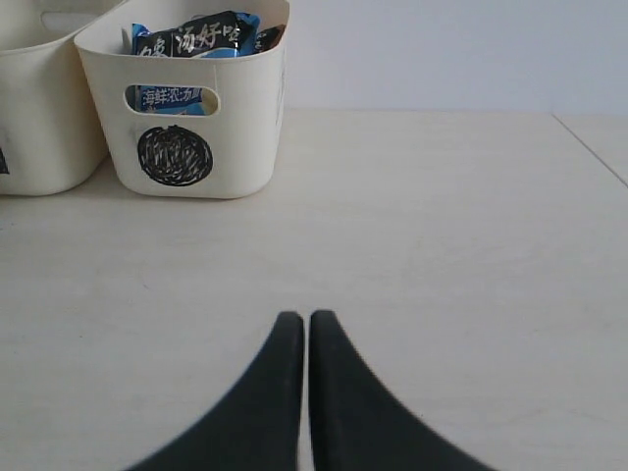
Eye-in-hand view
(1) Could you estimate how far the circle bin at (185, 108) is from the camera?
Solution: 430 mm or so.
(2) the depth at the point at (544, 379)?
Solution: I'd say 319 mm.
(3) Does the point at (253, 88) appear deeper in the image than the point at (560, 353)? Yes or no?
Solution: yes
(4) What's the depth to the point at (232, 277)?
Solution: 390 mm, roughly.
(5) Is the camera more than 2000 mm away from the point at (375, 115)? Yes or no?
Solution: no
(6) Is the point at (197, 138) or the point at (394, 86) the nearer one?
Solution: That's the point at (197, 138).
